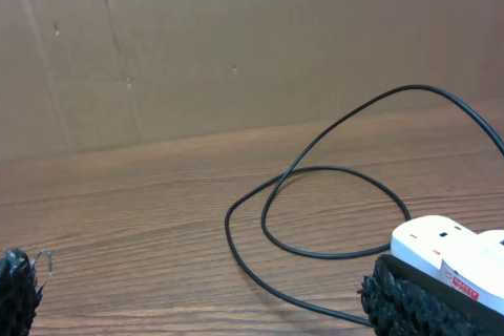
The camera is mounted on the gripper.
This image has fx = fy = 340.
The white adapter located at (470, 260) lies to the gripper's right.
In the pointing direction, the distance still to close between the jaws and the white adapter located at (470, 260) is 4.6 in.
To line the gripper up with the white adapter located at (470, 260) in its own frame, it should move 7.4 in to the right and 4.1 in down.
